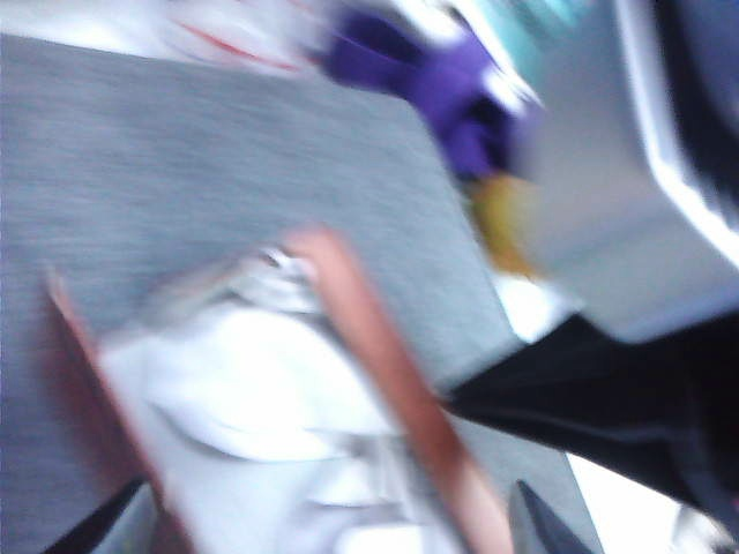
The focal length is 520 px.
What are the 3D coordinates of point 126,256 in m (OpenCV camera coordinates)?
(-0.083, -0.007, 0.172)

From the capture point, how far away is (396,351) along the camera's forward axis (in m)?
0.168

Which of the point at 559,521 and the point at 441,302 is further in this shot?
the point at 441,302

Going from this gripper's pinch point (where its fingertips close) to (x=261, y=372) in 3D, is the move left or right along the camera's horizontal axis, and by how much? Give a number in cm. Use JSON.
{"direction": "left", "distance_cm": 2.8}

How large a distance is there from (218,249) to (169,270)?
0.019 m

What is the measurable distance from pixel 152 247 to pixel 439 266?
0.410 feet

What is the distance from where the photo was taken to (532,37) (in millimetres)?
314

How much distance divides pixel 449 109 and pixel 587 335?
0.645 ft

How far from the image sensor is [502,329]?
0.823ft

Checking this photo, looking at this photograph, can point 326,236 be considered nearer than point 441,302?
Yes

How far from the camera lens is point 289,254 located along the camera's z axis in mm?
165

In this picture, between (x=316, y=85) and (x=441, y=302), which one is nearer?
(x=441, y=302)

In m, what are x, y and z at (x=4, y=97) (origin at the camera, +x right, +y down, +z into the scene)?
(-0.126, -0.061, 0.176)

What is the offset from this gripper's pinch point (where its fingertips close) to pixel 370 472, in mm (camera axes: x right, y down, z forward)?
(6, 24, 73)

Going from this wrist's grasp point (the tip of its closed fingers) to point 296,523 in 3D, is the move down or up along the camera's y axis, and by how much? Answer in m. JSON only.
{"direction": "down", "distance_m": 0.036}

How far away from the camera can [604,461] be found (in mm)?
148

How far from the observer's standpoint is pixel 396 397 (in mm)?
162

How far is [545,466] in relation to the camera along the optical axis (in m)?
0.228

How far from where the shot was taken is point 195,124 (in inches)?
8.29

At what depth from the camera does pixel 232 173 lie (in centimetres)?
20.8

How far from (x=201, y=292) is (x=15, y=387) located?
0.189 feet

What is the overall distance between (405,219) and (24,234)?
15.0cm

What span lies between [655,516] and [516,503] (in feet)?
0.874

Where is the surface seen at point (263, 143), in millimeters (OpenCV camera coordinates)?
(-49, -57, 223)

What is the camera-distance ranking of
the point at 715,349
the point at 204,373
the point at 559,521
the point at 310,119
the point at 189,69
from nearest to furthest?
the point at 559,521, the point at 715,349, the point at 204,373, the point at 189,69, the point at 310,119

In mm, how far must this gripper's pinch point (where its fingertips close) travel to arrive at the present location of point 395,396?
69

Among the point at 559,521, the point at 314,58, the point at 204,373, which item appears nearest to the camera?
the point at 559,521
